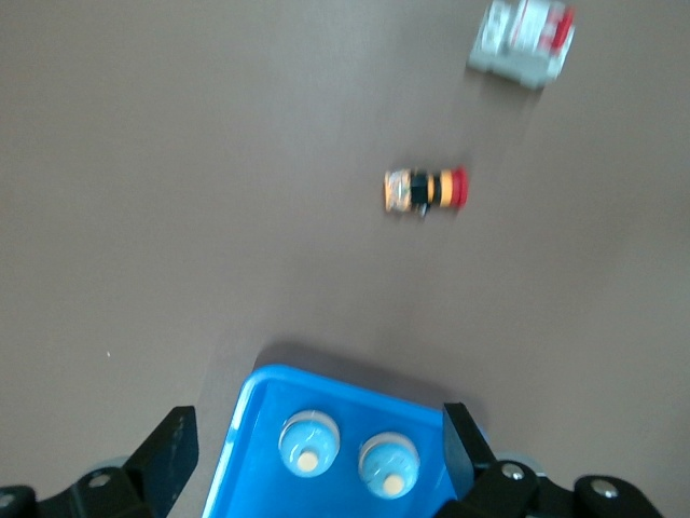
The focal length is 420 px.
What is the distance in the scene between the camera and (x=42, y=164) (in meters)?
0.406

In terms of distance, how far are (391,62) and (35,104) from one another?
346 mm

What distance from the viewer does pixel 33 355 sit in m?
0.434

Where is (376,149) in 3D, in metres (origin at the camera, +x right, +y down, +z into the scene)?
(0.029, -0.110, 0.413)

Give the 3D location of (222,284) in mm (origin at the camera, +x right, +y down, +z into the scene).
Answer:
(-128, 24, 428)

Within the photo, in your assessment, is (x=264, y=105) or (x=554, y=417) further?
(x=554, y=417)

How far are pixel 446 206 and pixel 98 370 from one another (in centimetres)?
40.2

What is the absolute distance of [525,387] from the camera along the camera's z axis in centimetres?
45.4

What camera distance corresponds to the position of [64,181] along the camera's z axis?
409mm

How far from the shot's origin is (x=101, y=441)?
450 millimetres

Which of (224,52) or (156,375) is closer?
(224,52)

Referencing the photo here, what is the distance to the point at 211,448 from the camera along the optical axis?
0.454m

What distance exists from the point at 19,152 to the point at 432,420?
487 mm

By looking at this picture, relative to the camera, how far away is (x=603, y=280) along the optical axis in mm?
439

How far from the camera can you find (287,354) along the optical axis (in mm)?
441

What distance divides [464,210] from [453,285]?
7.7 centimetres

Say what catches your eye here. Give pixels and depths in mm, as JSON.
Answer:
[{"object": "tray", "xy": [252, 405], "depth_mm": 422}]
